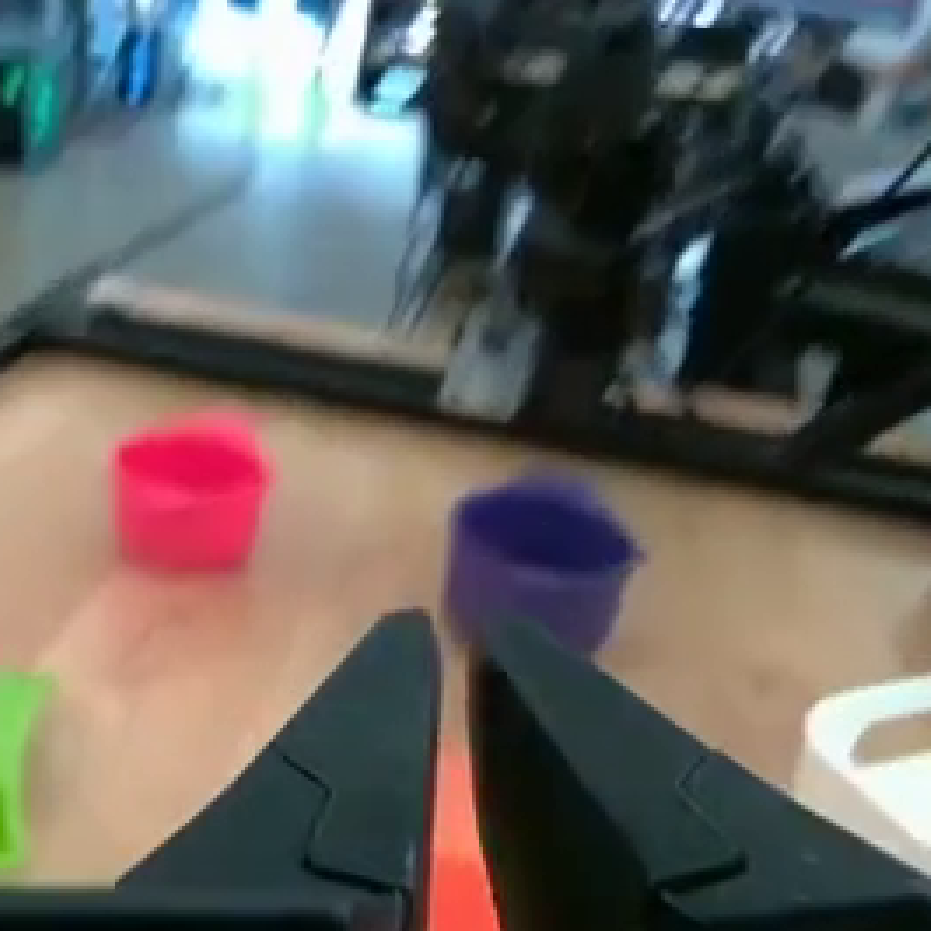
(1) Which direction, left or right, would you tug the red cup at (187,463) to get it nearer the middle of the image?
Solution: Right.
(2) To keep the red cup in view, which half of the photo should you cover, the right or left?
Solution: Right.
